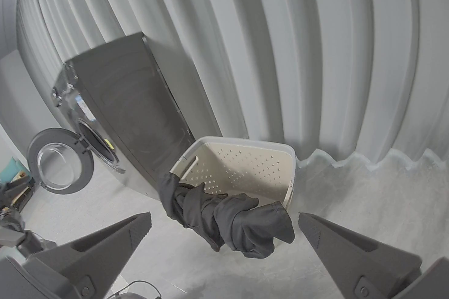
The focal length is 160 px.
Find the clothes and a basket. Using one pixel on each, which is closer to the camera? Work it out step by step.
Clothes: at (227, 218), depth: about 34.8 cm
Basket: at (244, 164), depth: about 61.3 cm
Compare the depths: 34.8 < 61.3
Closer to the camera: clothes
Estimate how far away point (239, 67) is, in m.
0.64
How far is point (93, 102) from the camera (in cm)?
47.3
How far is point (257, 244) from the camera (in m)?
0.34
